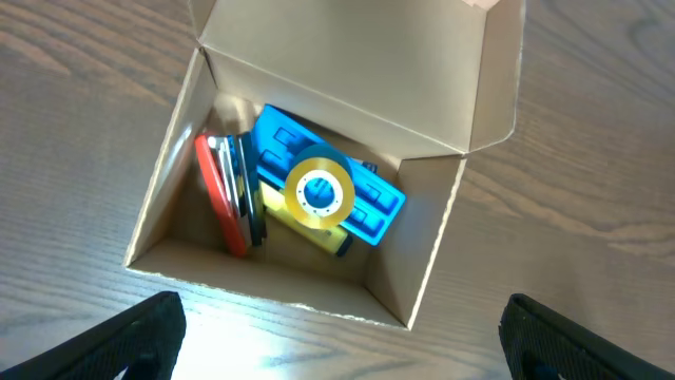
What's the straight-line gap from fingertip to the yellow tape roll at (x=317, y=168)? 17.2 cm.
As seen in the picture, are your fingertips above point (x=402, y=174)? No.
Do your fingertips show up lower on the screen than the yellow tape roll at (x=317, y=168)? Yes.
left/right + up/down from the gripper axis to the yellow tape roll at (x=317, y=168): Left by 1.6 cm and down by 2.6 cm.
